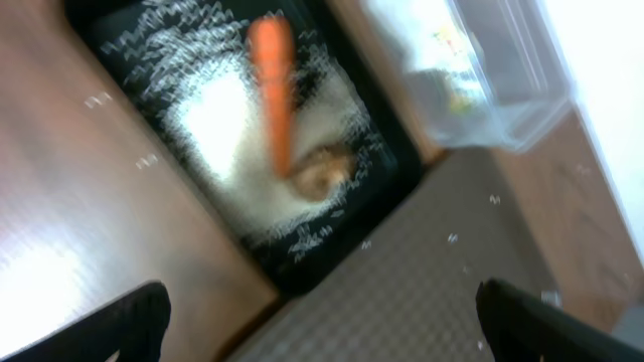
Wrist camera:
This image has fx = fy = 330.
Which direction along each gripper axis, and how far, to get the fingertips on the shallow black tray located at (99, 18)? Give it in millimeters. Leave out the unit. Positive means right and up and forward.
-165, +76, +193
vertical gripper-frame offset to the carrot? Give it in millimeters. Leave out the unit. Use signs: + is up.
+66
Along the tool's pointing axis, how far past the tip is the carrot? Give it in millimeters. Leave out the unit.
220
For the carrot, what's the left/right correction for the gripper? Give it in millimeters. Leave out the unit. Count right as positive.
-45
